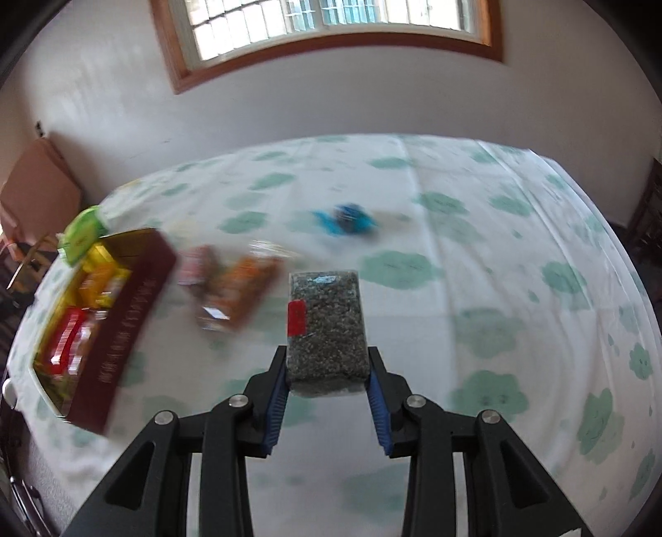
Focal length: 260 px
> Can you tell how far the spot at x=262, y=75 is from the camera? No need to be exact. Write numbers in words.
Eighty-one centimetres
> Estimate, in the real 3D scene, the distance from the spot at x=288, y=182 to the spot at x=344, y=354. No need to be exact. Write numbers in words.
Thirty centimetres
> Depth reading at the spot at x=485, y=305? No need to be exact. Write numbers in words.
Eighteen centimetres
